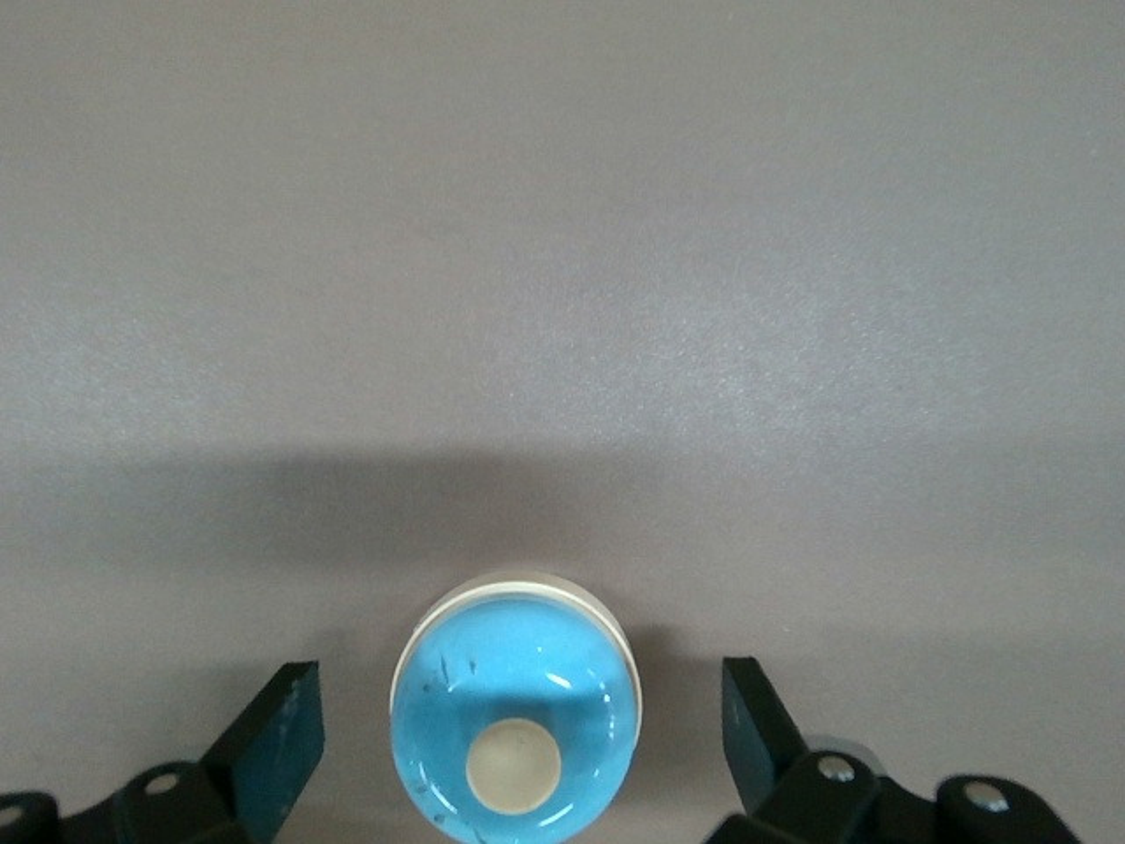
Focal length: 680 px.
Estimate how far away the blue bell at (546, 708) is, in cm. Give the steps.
Actual size ≈ 5.7 cm
Endpoints: (391, 708), (640, 708)
Size in pixels = 640 - 391 = 249 px
Depth = focal length * actual size / size in pixels = 680 * 5.7 / 249 = 15.6 cm
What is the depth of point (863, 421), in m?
0.182
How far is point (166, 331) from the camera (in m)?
0.183
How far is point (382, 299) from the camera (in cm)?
18.3
